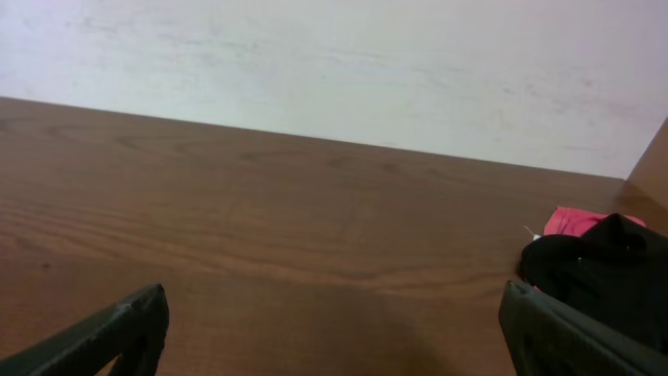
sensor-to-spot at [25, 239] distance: 31.8 cm.
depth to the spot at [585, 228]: 41.1 cm.
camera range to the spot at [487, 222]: 43.9 cm.
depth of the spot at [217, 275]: 31.1 cm.
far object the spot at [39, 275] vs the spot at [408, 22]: The spot at [408, 22].
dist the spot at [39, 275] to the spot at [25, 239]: 5.7 cm.
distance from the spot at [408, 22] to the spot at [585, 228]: 36.8 cm.
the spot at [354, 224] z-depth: 40.3 cm.
